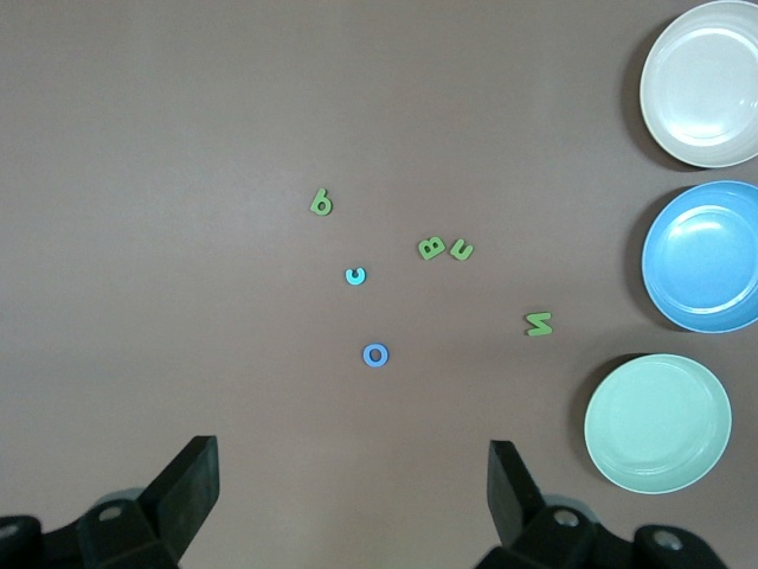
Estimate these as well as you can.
How wide does the plate at (x=659, y=414) measure? The plate at (x=659, y=414) measures 19.0 cm across.
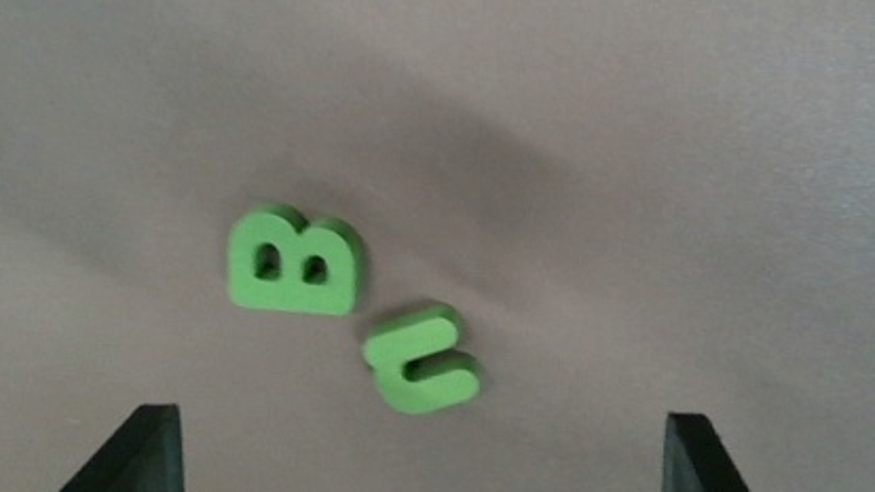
How wide does the small green letter at (x=292, y=265) measure? The small green letter at (x=292, y=265) measures 2.3 cm across.
